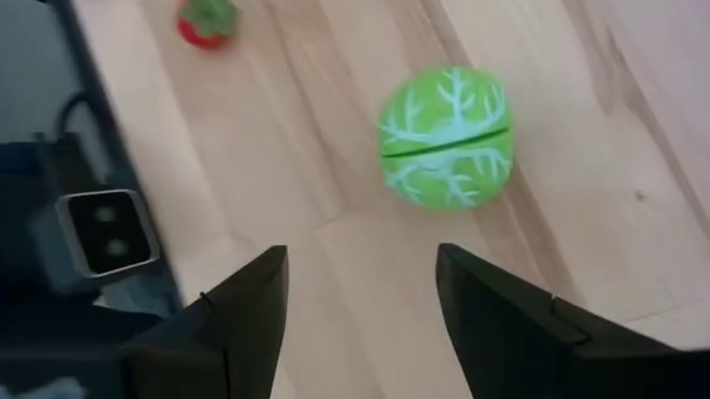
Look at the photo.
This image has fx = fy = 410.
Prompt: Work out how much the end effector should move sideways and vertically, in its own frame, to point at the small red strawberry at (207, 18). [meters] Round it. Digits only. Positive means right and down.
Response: -0.07, -0.06

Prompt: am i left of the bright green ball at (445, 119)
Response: yes

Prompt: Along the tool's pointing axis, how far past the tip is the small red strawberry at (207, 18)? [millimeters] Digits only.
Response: 117

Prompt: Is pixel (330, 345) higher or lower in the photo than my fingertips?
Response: lower

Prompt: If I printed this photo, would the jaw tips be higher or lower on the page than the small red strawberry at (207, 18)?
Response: lower

